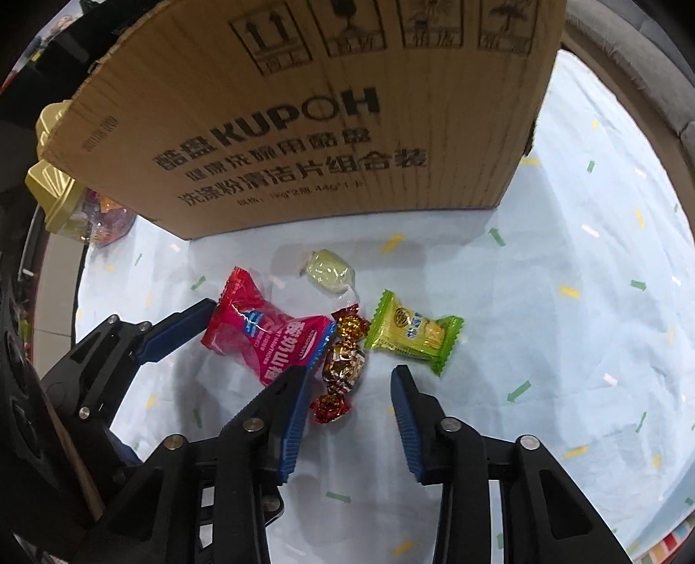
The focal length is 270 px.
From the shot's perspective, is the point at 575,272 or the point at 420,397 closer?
the point at 420,397

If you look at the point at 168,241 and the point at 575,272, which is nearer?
the point at 575,272

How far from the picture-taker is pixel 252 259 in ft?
0.583

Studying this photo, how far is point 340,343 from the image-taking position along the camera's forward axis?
0.134 m

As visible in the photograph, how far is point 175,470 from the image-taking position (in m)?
0.050

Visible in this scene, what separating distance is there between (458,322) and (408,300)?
3.0 centimetres

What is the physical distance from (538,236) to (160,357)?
0.230 m

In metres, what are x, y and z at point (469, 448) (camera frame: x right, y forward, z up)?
(0.033, 0.058, -0.044)

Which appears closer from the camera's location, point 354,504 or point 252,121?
point 252,121

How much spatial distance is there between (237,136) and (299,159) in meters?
0.030

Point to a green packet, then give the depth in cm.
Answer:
(413, 333), 12.7 cm

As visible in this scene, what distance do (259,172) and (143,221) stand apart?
0.215m

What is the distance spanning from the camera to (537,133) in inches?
5.91

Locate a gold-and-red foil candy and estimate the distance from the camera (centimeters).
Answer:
(342,367), 12.9 centimeters

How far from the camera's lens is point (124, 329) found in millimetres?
115

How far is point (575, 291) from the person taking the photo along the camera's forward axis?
120 millimetres

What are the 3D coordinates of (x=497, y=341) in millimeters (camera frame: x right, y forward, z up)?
(79, 127, -31)

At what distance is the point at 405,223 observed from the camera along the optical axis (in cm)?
15.7

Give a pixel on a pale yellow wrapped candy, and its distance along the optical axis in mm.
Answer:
(329,271), 153 mm

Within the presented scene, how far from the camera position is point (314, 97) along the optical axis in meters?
0.076
